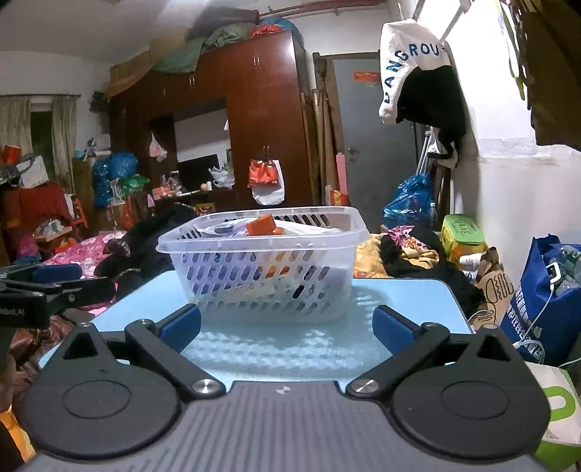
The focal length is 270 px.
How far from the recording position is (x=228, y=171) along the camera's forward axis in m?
2.83

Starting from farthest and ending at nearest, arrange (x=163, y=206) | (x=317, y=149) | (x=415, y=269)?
1. (x=163, y=206)
2. (x=317, y=149)
3. (x=415, y=269)

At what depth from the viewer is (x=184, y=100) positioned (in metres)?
2.54

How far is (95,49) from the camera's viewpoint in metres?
2.34

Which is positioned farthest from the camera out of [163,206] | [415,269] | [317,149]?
[163,206]

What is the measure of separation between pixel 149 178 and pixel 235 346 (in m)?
3.21

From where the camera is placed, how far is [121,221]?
8.947ft

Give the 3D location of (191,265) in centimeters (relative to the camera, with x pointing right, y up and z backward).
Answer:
(-12.9, -3.0, -34.8)

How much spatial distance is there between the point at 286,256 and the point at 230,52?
2.82 metres

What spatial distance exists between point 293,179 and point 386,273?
1.67 metres

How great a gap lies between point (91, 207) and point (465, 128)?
3.87 metres

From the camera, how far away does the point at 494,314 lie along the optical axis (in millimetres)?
734

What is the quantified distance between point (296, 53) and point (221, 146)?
142.4 cm

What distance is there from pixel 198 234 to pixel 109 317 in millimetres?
225

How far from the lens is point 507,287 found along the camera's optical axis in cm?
74.1

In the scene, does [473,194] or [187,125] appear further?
[187,125]

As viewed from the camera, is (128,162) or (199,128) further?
(199,128)

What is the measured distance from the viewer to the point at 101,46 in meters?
2.35

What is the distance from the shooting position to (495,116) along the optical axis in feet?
2.44

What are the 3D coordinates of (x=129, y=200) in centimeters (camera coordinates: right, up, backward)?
(-183.7, 48.8, -272.8)

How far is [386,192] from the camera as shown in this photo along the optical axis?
8.552 ft

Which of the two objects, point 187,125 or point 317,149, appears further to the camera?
point 187,125

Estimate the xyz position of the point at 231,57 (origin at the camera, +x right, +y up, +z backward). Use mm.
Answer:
(-575, 1892, -2260)
